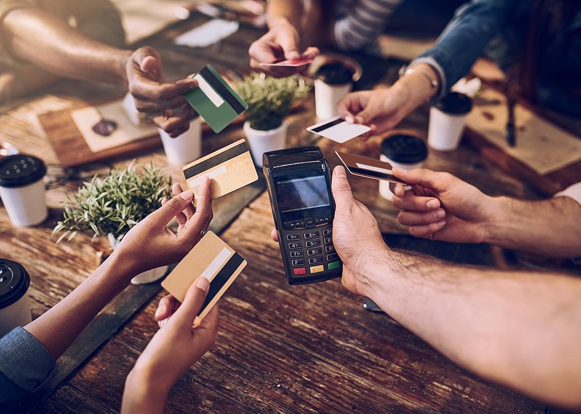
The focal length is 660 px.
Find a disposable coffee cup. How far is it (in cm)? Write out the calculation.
Location: (401, 157)
Endpoints: (379, 194), (413, 136)
Size in the image = √((413 - 379)² + (194 - 136)²) = 67 px
Actual size ≈ 10.1 cm
Distance = focal length × actual size / size in the image = 660 × 10.1 / 67 = 99.5 cm
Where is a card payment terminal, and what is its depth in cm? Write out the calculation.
Location: (303, 212)
Endpoints: (291, 149), (314, 281)
Size in the image = √((314 - 291)² + (281 - 149)²) = 134 px
Actual size ≈ 17.1 cm
Distance = focal length × actual size / size in the image = 660 × 17.1 / 134 = 84.2 cm
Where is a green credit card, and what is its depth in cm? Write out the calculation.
Location: (215, 99)
Endpoints: (197, 73), (230, 122)
Size in the image = √((230 - 197)² + (122 - 73)²) = 59 px
Actual size ≈ 8.5 cm
Distance = focal length × actual size / size in the image = 660 × 8.5 / 59 = 95.1 cm
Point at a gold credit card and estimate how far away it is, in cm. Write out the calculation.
Location: (207, 268)
Endpoints: (172, 294), (233, 250)
Size in the image = √((233 - 172)² + (294 - 250)²) = 75 px
Actual size ≈ 8.8 cm
Distance = focal length × actual size / size in the image = 660 × 8.8 / 75 = 77.4 cm
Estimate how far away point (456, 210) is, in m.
0.941
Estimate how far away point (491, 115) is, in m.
1.208
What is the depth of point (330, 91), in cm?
115.5
